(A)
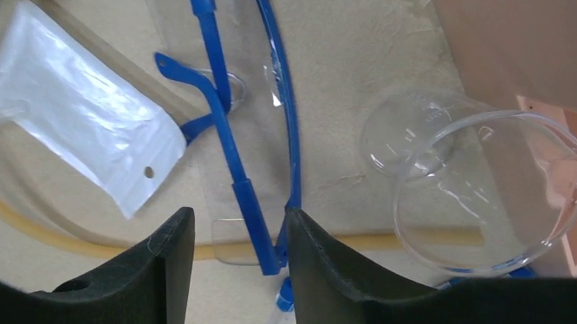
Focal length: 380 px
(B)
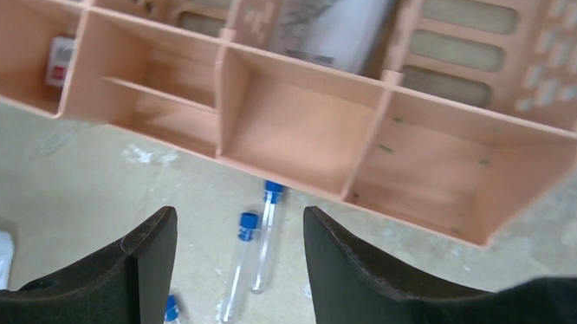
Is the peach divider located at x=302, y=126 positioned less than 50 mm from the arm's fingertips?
No.

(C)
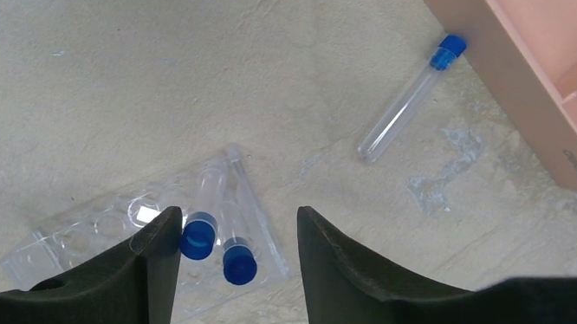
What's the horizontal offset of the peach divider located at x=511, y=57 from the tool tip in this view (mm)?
right 137

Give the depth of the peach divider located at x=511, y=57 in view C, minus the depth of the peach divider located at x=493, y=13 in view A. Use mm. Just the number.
67

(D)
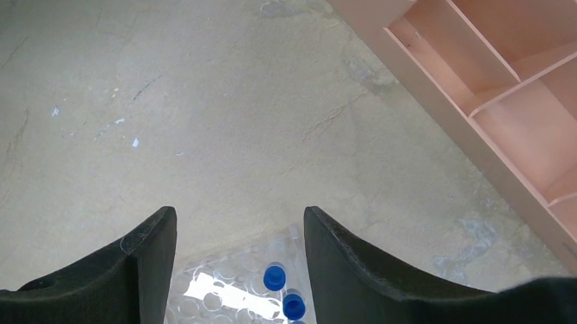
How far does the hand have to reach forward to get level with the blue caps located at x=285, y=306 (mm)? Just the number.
23

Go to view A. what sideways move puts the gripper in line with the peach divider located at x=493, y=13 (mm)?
right 83

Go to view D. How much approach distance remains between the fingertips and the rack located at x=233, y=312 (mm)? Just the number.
23

